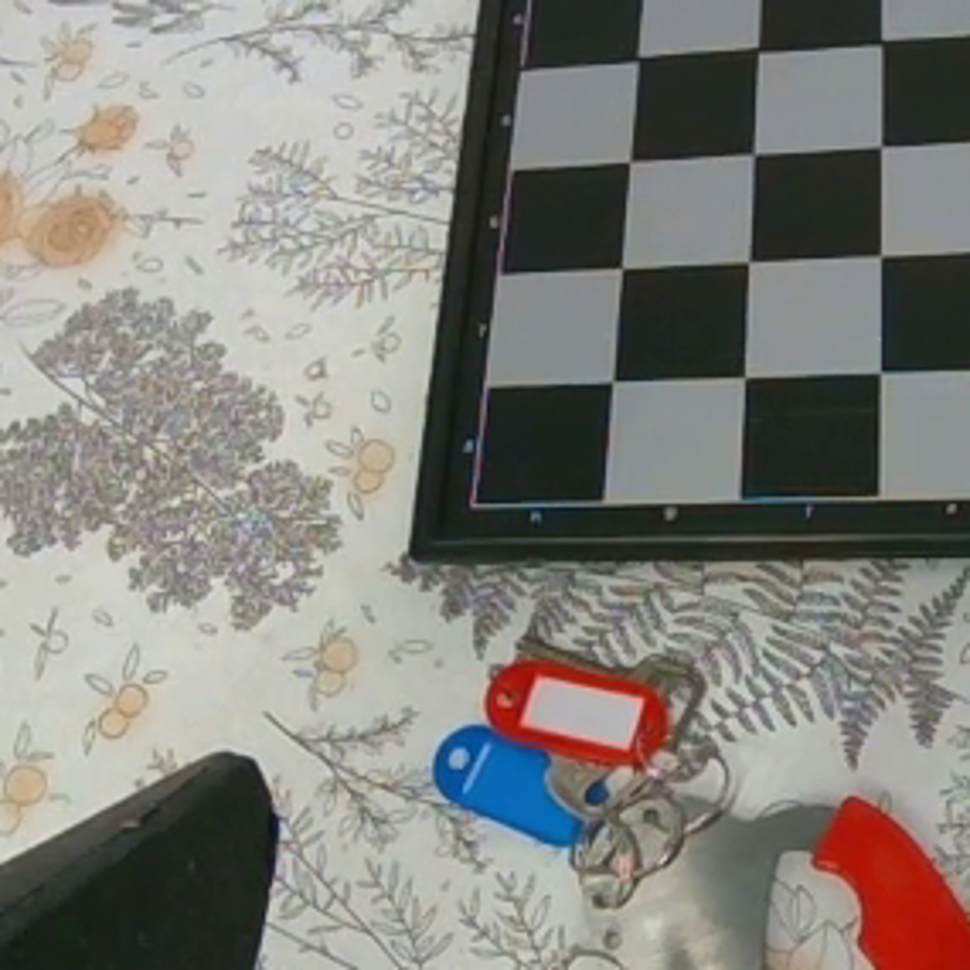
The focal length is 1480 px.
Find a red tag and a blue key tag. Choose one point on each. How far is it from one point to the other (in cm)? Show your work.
Red tag: pixel (593, 719), depth ≈ 38.2 cm
Blue key tag: pixel (485, 770), depth ≈ 38.3 cm
Offset in the image plane ≈ 3.1 cm
Depth offset = 38.3 - 38.2 = 0.1 cm
Distance = sqrt(offset in the image plane^2 + depth offset^2) = sqrt(3.1^2 + 0.1^2) = 3.1 cm
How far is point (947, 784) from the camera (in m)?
0.365
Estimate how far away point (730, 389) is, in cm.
39.0
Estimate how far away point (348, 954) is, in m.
0.373
